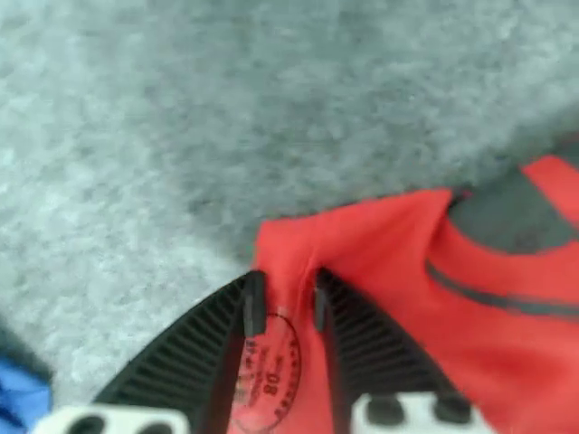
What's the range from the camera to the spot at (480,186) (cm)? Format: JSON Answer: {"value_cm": 12.6}
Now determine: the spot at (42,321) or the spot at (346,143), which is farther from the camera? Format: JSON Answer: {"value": "spot at (42,321)"}
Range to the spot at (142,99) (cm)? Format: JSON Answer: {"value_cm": 11.6}
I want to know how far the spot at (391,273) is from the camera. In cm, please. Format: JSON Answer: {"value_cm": 12.5}
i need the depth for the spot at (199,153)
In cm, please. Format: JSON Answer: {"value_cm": 12.2}
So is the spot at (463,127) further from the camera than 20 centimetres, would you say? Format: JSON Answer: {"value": false}
